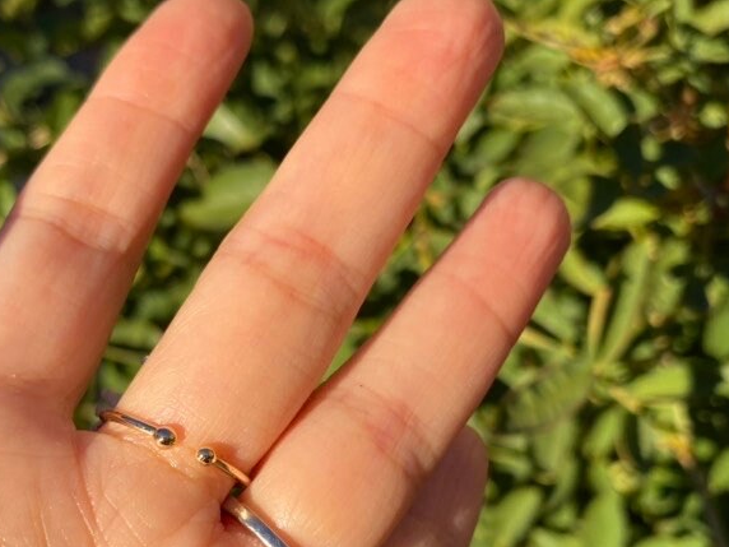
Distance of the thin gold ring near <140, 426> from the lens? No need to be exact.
~24 cm

